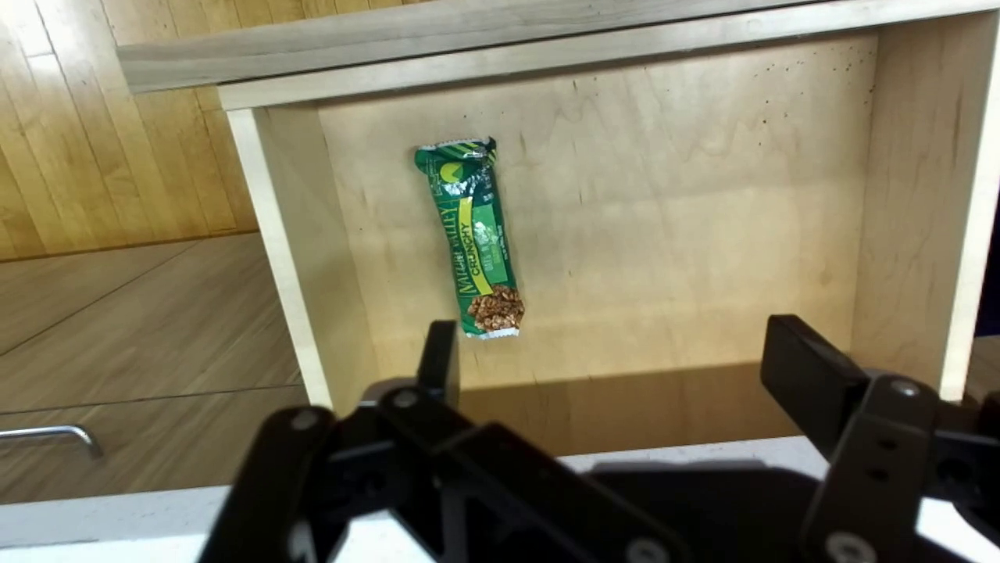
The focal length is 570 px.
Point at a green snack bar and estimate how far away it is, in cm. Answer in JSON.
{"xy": [474, 243], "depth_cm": 35.3}
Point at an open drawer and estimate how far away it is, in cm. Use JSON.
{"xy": [663, 234], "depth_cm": 37.7}
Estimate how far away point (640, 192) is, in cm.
36.8
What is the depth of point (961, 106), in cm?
27.8
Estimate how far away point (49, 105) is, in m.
1.044
